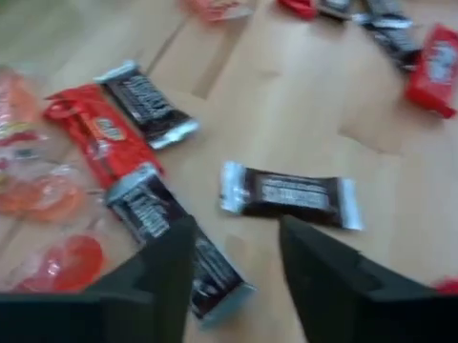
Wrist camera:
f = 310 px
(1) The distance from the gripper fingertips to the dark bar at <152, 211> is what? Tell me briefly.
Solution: 0.056 meters away.
